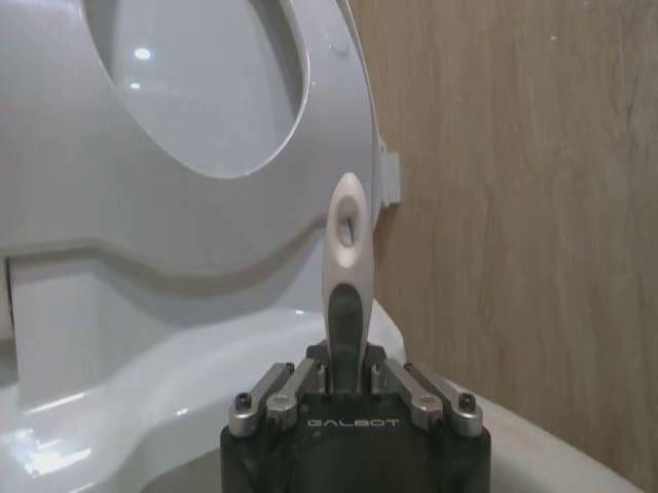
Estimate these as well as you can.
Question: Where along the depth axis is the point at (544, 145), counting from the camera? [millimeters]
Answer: Estimated at 520 millimeters.

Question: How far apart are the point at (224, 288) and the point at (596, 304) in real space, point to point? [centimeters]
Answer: It's about 50.3 centimeters.

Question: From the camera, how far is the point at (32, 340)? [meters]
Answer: I'd estimate 0.245 meters.

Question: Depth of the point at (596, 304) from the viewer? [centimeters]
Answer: I'd estimate 47.2 centimeters.

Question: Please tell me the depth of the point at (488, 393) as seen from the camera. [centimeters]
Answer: Roughly 60.8 centimeters.

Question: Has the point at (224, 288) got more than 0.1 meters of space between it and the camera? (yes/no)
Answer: yes

